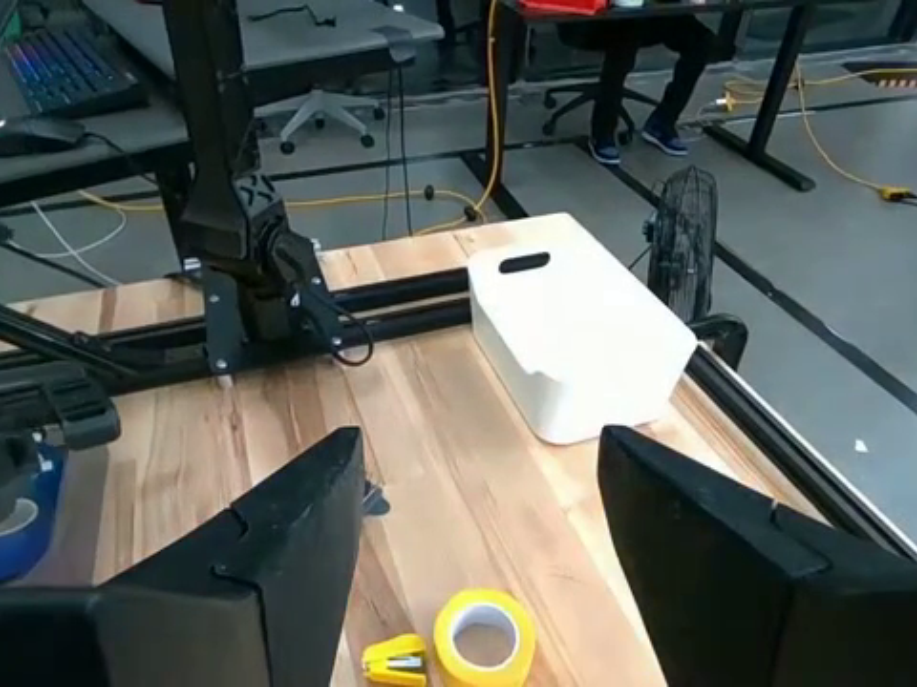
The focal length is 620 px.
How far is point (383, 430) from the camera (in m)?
0.53
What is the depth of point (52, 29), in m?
1.14
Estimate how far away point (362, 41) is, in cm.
96.0
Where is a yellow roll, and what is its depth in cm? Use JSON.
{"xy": [482, 607], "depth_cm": 38.3}
